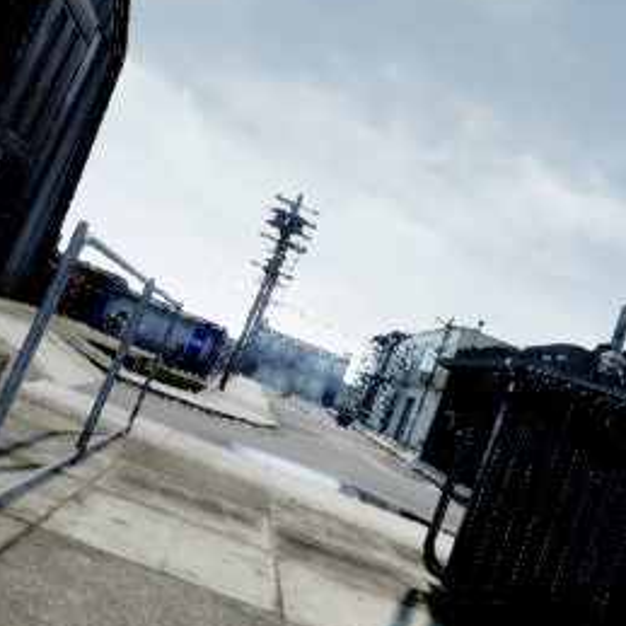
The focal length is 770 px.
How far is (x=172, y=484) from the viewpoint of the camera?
9.82 m

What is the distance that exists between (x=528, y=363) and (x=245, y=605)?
4.45 metres

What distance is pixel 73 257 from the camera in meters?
5.14

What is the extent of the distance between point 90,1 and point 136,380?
42.8 feet

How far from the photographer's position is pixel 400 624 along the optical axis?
7.41 meters

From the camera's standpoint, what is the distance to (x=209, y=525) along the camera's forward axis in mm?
8376

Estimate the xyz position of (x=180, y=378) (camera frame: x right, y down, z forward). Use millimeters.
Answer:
(-5650, 2698, 33419)

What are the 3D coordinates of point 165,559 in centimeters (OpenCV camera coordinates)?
(-122, 202, 657)

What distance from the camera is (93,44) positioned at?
28.4 m

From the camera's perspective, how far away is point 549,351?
4231cm

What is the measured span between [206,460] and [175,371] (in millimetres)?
24998

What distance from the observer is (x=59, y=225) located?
32569mm

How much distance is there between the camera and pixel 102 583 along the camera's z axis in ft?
17.9

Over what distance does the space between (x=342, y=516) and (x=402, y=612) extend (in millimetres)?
4781

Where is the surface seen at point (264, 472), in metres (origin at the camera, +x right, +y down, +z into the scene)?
(-0.86, 2.85, 14.19)

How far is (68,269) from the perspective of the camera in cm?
520

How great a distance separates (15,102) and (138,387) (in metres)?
9.55
